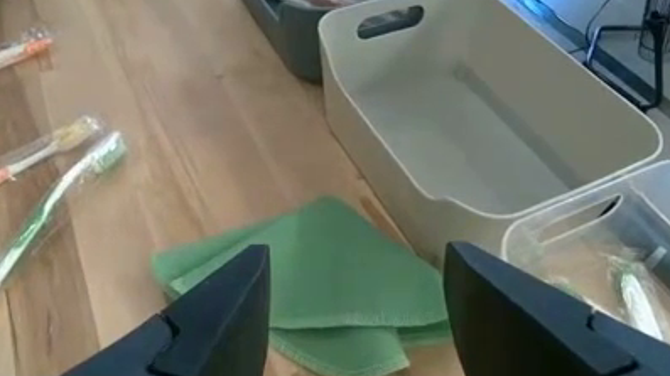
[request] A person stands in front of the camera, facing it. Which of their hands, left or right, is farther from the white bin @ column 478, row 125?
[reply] right
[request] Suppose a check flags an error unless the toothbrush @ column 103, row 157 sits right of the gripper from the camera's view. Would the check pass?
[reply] no
